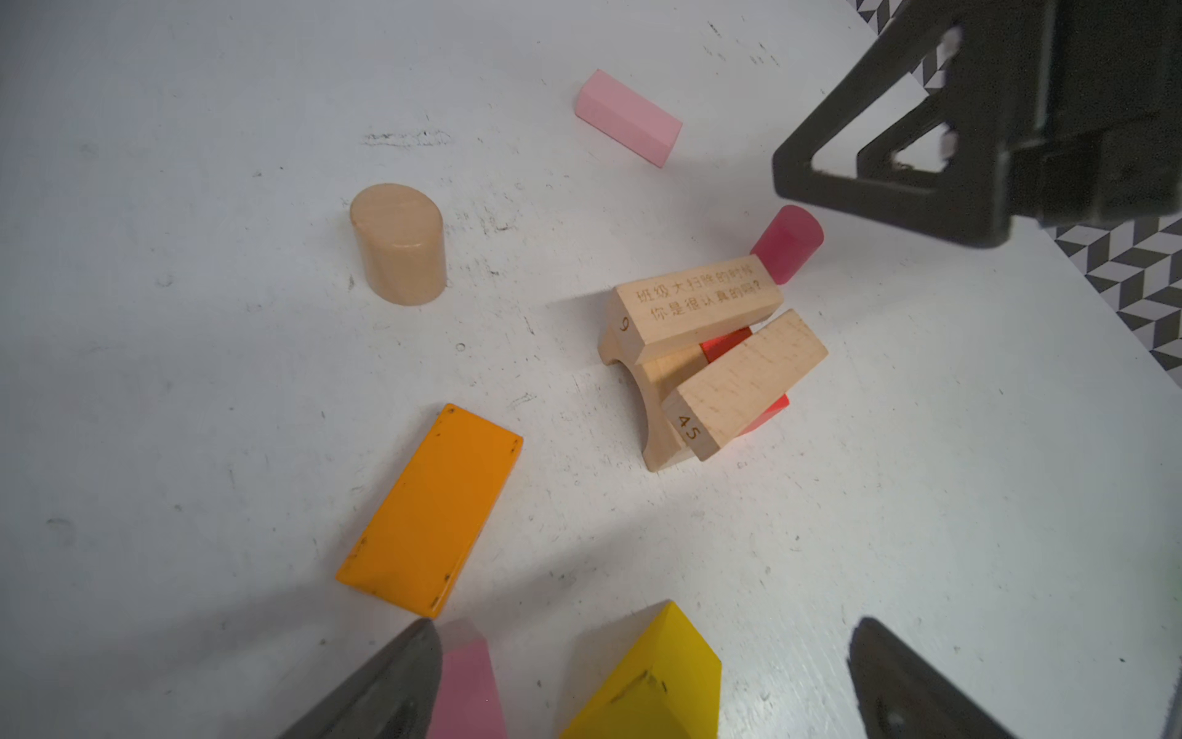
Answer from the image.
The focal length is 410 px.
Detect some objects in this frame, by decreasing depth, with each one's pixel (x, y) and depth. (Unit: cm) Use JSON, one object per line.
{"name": "pink block", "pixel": [605, 103], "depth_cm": 25.3}
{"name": "pink block", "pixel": [793, 235], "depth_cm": 23.4}
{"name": "red block", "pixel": [713, 348], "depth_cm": 17.5}
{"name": "wooden arch block", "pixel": [663, 448], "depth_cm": 16.0}
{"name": "wooden rectangular block", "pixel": [650, 319], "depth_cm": 15.2}
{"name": "wooden cylinder", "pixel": [398, 230], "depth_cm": 14.5}
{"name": "wooden rectangular block", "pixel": [713, 407], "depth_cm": 14.5}
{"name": "orange rectangular block", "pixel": [412, 552], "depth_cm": 12.1}
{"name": "yellow triangular block", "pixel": [667, 686], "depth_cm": 11.5}
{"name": "pink block", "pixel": [467, 705], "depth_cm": 10.9}

